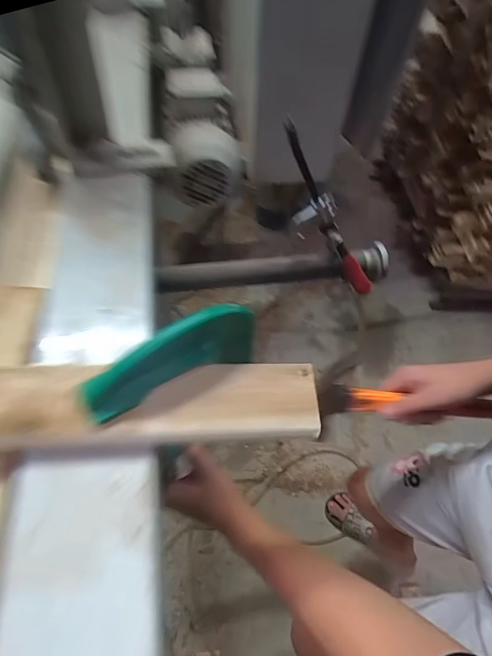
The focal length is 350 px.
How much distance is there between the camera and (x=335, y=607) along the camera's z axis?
0.960 ft

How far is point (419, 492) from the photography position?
0.553m

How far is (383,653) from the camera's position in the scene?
0.266 m

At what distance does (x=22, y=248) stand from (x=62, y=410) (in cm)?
19.8

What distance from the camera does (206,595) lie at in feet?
2.969

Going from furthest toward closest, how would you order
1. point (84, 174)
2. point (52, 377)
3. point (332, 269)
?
1. point (332, 269)
2. point (84, 174)
3. point (52, 377)

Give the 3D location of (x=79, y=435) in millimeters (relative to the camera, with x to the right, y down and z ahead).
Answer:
(-99, 64, 206)

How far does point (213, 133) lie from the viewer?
0.570m

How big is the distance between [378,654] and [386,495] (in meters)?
0.353

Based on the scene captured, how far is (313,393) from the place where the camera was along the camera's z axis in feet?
0.783

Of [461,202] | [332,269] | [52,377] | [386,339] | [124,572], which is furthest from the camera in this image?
[386,339]

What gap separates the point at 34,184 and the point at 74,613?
1.234 feet

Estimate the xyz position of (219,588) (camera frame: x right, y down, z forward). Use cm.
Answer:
(-7.1, 68.5, 91.3)

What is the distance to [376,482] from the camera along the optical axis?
62.0cm

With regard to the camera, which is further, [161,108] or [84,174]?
[161,108]

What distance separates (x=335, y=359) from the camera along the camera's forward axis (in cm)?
132.8

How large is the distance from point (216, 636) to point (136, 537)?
36.45 inches

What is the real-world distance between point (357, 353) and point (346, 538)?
633 millimetres

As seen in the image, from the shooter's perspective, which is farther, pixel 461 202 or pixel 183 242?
pixel 183 242

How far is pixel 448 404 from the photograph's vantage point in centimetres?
41.1

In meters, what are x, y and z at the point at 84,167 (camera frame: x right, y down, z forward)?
(-0.163, -0.162, 0.351)

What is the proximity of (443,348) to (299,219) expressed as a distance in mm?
1231

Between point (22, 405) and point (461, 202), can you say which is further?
point (461, 202)
